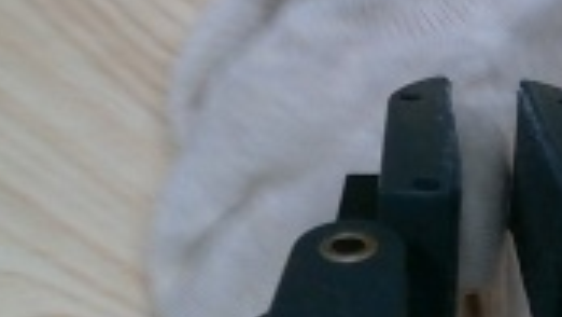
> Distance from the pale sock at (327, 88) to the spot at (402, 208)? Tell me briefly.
Straight line: 62 mm.
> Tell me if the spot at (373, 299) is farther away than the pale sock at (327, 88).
No
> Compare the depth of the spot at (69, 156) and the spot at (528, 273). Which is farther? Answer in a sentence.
The spot at (69, 156) is the farther one.
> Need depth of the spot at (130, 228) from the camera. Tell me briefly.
Close to 150 mm.
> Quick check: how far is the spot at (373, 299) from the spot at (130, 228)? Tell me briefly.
Around 93 mm.
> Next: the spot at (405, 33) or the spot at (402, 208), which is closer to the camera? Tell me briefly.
Closer: the spot at (402, 208)
